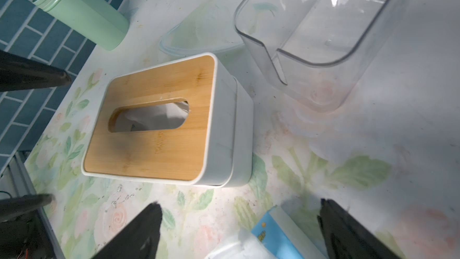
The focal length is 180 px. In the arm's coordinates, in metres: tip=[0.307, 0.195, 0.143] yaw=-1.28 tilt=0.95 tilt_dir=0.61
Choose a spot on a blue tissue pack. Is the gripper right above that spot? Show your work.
Blue tissue pack: pixel (277, 240)
Spot straight below the gripper: (281, 200)
Gap right in the picture ≈ 0.005 m (as if seen from straight overhead; perspective puts the point's pixel left of the landing spot)
Gap up in the picture ≈ -0.025 m
Picture right, in the arm's axes = (cos(yaw), sin(yaw)) = (cos(-1.28), sin(-1.28)) = (0.287, -0.958)
Picture up, in the arm's axes = (-sin(yaw), cos(yaw)) = (0.958, 0.287)
Move = gap right × picture right + gap up × picture up = 0.005 × (0.287, -0.958) + (-0.025) × (0.958, 0.287) = (-0.023, -0.012) m
New position = tip + move = (0.307, 0.195) + (-0.023, -0.012) = (0.284, 0.183) m
Distance to move = √((-0.023)² + (-0.012)²) = 0.026 m
Lined up (within 0.02 m)? 0.026 ≥ 0.02, so no
